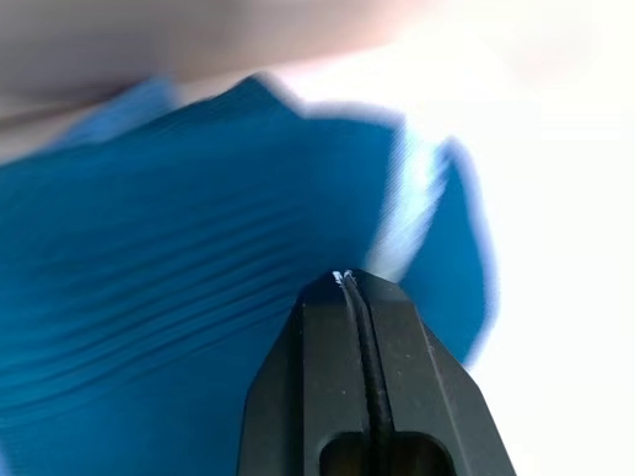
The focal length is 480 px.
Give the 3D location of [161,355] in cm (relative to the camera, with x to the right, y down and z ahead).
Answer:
(-2.9, 2.1, 8.8)

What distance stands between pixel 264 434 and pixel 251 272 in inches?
1.64

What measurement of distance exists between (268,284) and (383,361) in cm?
3.7

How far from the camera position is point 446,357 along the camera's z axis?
0.226ft

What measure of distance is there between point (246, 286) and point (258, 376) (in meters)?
0.032

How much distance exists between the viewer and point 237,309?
0.310ft

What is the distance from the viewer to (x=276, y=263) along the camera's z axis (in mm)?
97

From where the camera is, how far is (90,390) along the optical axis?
0.271 feet

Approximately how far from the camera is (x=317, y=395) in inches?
2.37

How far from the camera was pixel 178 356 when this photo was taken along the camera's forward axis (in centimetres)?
8.9

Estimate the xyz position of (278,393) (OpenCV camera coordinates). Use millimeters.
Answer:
(-5, 20, 63)

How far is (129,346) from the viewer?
8.6 centimetres

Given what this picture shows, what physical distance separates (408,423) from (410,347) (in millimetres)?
12

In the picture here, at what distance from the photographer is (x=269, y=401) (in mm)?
62

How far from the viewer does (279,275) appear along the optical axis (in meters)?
0.097

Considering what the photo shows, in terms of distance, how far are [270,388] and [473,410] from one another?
26 mm

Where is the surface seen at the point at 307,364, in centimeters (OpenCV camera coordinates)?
(-0.1, 1.7, 6.4)
